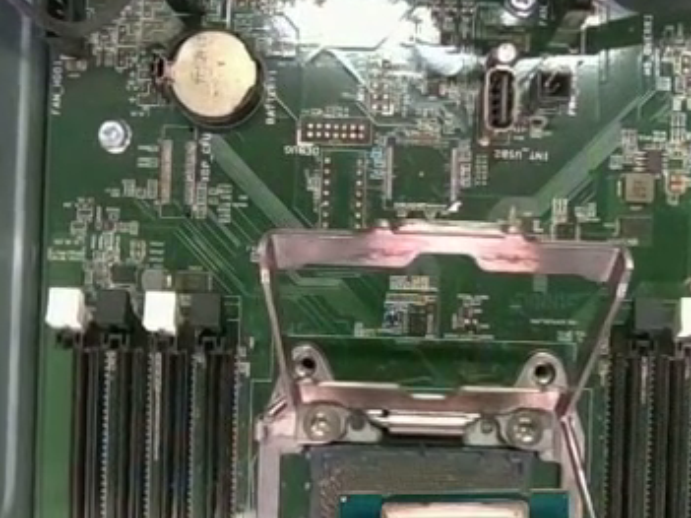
Estimate how far the green motherboard at (375,154) lies from the point at (632,119) in the physical scene. In centimeters, please. Roughly is fine. Answer in a sentence.
That's roughly 6 centimeters.

Give me the range from the camera to the point at (668,312). In centimeters, please. Roughly is fine. Tell me briefly.
Maybe 16 centimeters.

I want to know how far the point at (436,158) is from the camera. In centimeters, please. Roughly is fine. Tell me briefly.
Roughly 18 centimeters from the viewpoint.

How far away from the viewer does the point at (32,406) sit, in centimeters? Roughly is fine. Tell me briefly.
Roughly 19 centimeters from the viewpoint.

